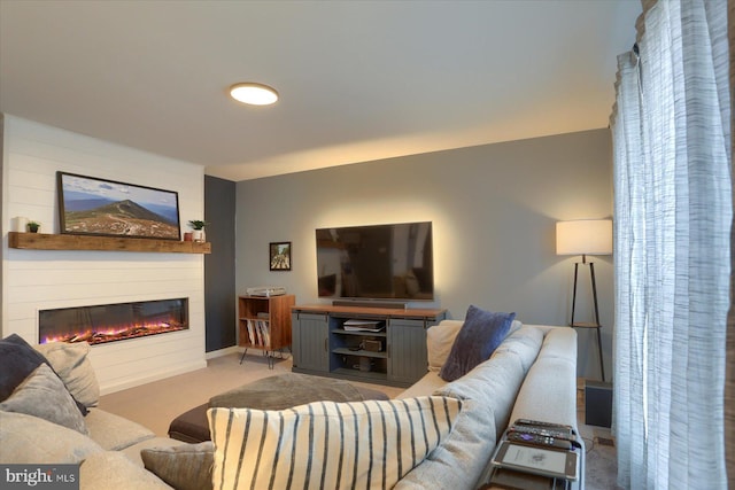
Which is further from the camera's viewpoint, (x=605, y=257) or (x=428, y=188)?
(x=428, y=188)

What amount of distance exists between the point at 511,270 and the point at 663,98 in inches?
106

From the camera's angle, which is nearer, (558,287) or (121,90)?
(121,90)

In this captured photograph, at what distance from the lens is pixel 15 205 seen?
10.4 ft

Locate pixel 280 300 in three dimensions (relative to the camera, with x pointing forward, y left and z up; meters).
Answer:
(4.80, 1.11, -0.71)

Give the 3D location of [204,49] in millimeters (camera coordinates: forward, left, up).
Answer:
(2129, 923, 1109)

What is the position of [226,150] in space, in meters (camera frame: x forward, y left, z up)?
(4.06, 1.52, 1.02)

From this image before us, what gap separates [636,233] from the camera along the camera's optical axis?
184 centimetres

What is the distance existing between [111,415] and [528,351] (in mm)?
2263

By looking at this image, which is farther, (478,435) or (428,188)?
(428,188)

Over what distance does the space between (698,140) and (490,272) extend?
10.6 feet

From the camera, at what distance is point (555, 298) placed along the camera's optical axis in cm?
364

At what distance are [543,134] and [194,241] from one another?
408 centimetres

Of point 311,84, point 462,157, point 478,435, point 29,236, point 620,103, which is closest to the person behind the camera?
point 478,435

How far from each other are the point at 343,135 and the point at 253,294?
2429 millimetres

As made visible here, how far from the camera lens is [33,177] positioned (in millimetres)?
3283

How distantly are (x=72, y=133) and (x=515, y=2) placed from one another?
12.7ft

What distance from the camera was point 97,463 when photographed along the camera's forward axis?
2.90 ft

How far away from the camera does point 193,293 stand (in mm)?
4633

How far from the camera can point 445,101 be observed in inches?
113

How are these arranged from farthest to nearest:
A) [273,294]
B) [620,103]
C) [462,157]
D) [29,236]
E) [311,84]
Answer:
[273,294], [462,157], [29,236], [311,84], [620,103]

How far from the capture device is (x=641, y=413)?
1672mm

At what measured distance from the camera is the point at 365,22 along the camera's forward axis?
1.90 meters
